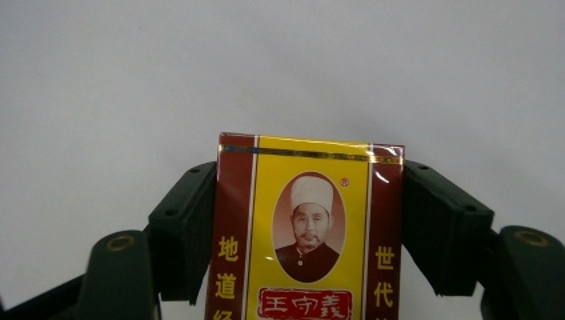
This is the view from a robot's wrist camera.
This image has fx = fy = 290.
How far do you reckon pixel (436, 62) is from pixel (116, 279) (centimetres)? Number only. 16
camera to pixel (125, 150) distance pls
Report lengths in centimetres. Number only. 14
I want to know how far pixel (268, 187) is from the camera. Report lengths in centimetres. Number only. 8
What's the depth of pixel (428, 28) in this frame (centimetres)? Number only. 15
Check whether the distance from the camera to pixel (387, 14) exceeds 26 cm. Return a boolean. False
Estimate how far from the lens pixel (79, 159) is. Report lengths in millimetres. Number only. 135
